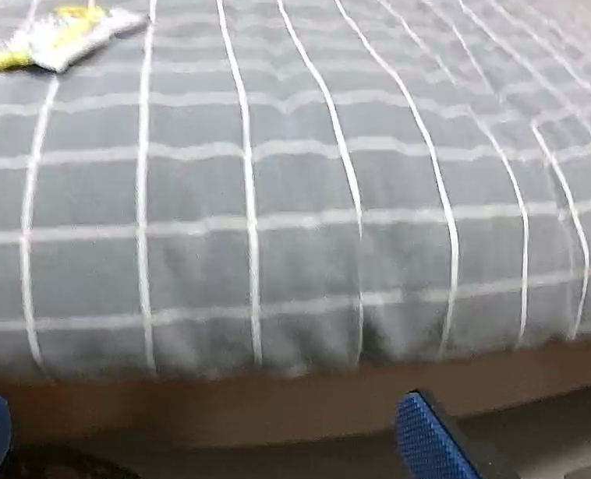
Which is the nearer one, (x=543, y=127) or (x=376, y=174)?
(x=376, y=174)

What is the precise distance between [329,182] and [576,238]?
5.82 inches

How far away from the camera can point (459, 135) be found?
0.25 metres

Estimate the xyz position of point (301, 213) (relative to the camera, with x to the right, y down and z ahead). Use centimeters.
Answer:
(0.3, -1.1, 20.5)

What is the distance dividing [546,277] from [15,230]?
25.6 centimetres

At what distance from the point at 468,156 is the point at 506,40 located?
0.671 feet

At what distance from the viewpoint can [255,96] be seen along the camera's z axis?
23.9 cm

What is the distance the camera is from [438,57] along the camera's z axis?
1.048 ft

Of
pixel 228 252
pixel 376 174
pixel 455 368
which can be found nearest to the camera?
pixel 228 252

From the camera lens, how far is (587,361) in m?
0.39

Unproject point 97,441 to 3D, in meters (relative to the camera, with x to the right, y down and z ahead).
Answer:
(-0.152, 0.161, 0.333)

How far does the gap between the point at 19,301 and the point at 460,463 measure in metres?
0.17

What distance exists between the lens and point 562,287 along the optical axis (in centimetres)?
23.4

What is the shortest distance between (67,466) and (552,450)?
727 millimetres

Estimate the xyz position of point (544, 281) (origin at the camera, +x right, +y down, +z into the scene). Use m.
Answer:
(0.133, 0.020, 0.230)

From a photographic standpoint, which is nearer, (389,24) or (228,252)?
(228,252)

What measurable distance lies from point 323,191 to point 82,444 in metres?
0.29

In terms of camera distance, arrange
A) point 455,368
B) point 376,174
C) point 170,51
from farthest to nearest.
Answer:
1. point 455,368
2. point 170,51
3. point 376,174

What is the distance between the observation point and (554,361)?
0.37 m

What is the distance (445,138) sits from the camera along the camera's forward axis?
0.808 ft

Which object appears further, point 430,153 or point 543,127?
point 543,127

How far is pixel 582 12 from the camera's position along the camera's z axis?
502mm

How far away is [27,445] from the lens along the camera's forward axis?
327mm
